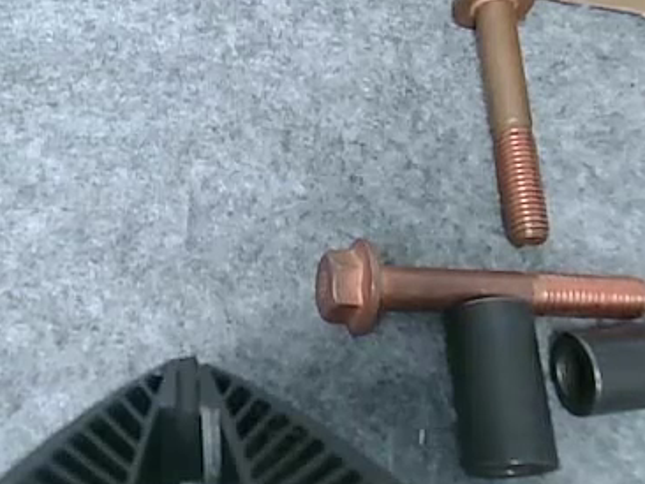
[request] Give me the direct distance from the bolt at pixel column 480, row 289 to the sleeve at pixel column 501, row 384.
[reply] It's about 0.023m.
[request] depth of the bolt at pixel column 480, row 289
[reply] Approximately 0.176m.
[request] Need depth of the sleeve at pixel column 501, row 384 from the camera.
[reply] It's about 0.162m away.
[request] Range to the surface at column 87, row 474?
[reply] It's 0.101m away.
[request] Now find how far the surface at column 87, row 474 is from the surface at column 51, row 203.
[reply] About 0.091m apart.
